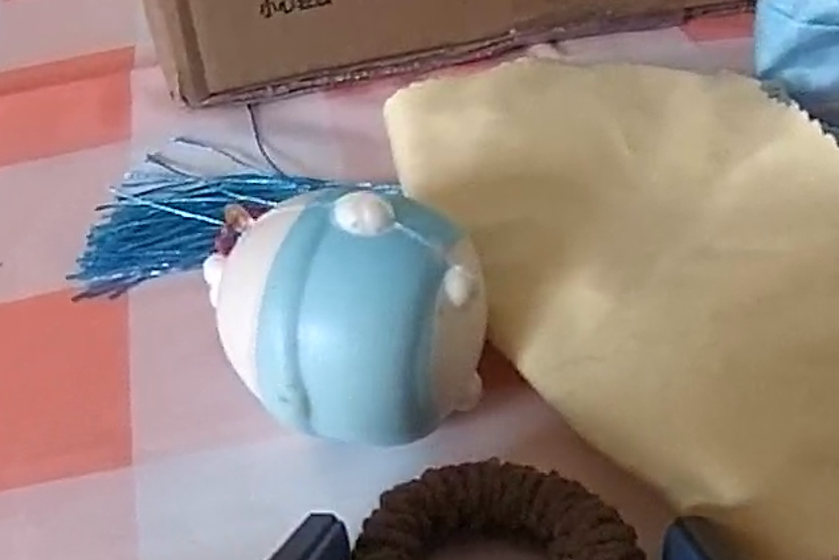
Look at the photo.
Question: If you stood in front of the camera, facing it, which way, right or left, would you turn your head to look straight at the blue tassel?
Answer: Right.

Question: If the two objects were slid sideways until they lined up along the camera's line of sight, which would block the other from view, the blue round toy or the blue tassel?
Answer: The blue round toy.

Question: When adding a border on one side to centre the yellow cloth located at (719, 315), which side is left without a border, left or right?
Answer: Left.

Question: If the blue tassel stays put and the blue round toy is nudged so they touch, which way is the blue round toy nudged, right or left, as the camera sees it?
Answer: Left.

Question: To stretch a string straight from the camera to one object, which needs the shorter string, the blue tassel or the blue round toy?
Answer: The blue round toy.

